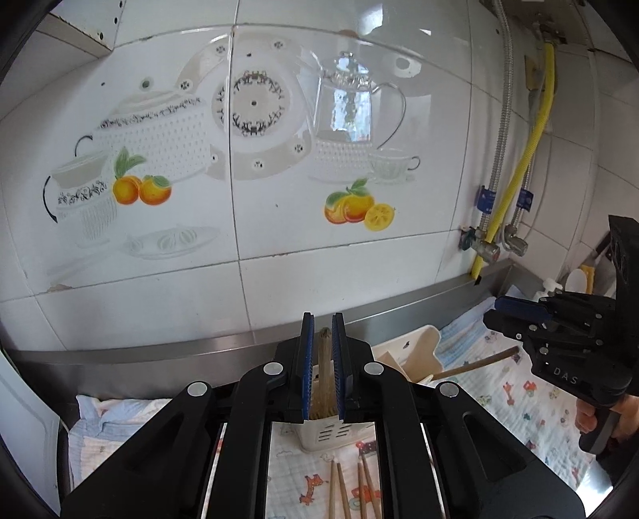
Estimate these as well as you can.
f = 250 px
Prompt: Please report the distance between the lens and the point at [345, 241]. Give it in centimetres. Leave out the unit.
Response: 30.1

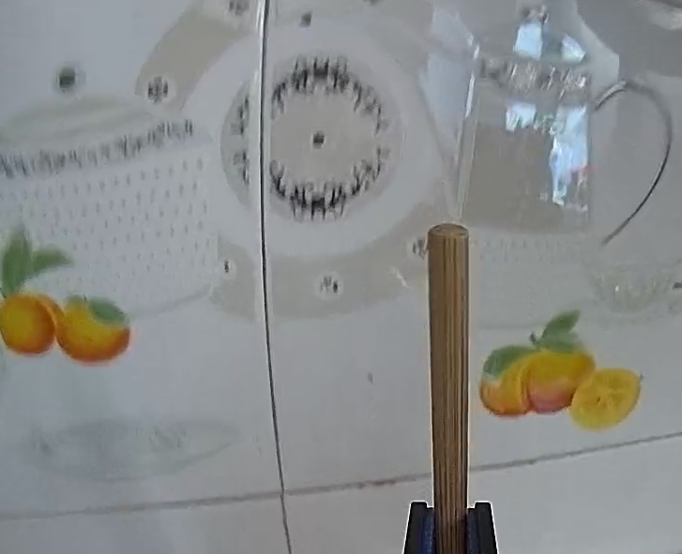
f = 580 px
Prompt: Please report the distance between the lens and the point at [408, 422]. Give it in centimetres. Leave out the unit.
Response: 26.7

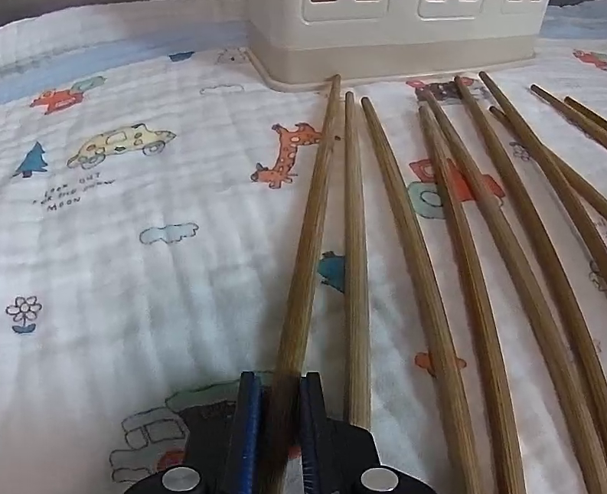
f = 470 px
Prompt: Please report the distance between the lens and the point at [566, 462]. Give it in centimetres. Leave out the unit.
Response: 11.2

